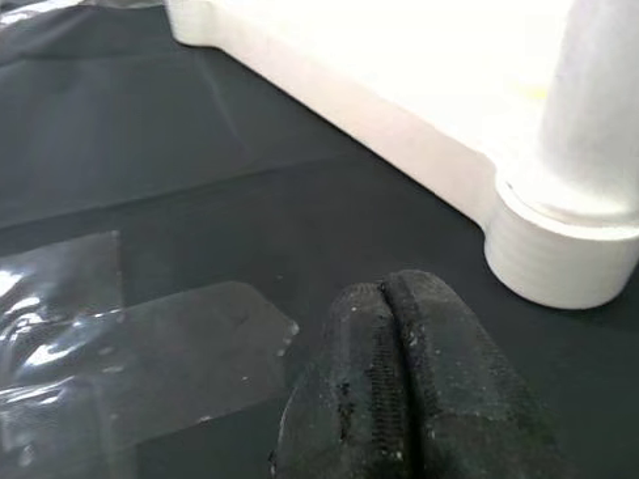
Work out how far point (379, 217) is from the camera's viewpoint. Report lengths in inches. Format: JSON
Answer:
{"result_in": 9.2}
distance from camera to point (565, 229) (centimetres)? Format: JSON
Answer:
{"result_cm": 17.3}
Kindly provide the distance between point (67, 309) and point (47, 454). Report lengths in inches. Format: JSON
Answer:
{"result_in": 2.2}
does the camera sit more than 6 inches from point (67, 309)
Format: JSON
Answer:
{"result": true}
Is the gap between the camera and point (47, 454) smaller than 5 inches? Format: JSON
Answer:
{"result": false}
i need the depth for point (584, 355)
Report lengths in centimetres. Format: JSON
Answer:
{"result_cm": 17.3}
